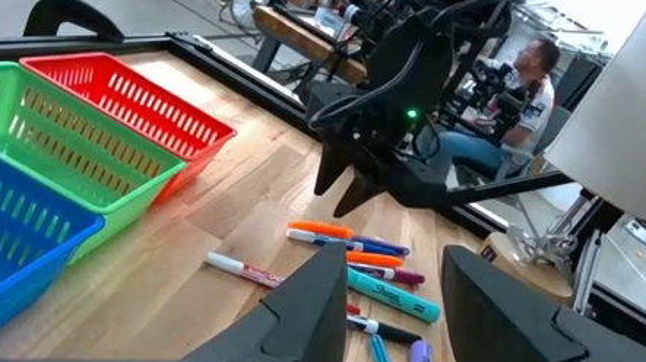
What's the distance from my viewpoint to the spot at (44, 288)? Tell me briefly.
Answer: Around 27.2 centimetres.
What's the distance from my viewpoint to the spot at (550, 234)? Tell me briefly.
Answer: Around 67.5 centimetres.
What's the distance from my viewpoint to the spot at (364, 191)? Tell me briefly.
Answer: Around 46.7 centimetres.
What's the distance from my viewpoint to the spot at (586, 38)? Tell me briefly.
Answer: Around 411.3 centimetres.
What's the distance from my viewpoint to the spot at (490, 276)? Tell me briefly.
Answer: Around 8.5 centimetres.
What's the distance from my viewpoint to the spot at (385, 231)? Tell me briefly.
Answer: Around 60.0 centimetres.
The spot at (212, 8) — depth? Tell me briefly.
Answer: Estimated at 499.8 centimetres.
Straight-line distance, the spot at (490, 276) to the spot at (212, 8)? Tell me briefly.
Answer: The distance is about 536.2 centimetres.
